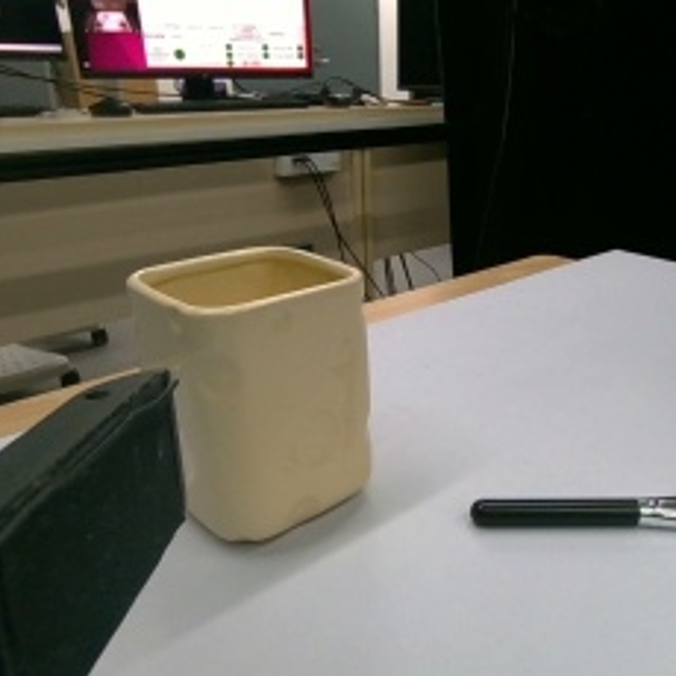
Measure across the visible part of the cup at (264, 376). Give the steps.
True size: about 13.0 cm
Edges: (237, 251), (296, 523)
Apparent size = sqrt((296 - 237)^2 + (523 - 251)^2) = 278 px
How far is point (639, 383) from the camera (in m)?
0.42
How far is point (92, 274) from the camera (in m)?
1.38
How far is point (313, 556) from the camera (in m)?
0.27
